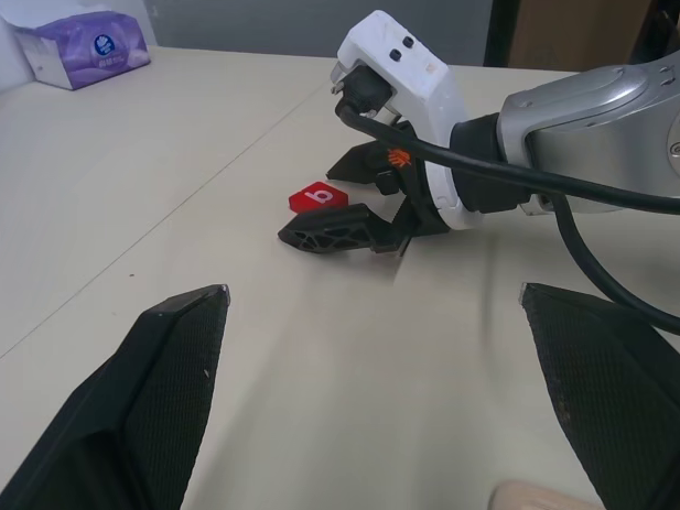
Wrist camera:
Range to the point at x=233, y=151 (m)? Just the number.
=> 0.417
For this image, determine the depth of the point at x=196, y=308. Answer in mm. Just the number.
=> 84
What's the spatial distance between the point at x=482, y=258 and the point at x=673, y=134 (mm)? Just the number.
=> 122
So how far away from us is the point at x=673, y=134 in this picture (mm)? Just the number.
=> 174
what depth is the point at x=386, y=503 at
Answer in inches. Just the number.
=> 6.8
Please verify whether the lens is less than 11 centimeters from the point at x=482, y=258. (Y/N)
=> N
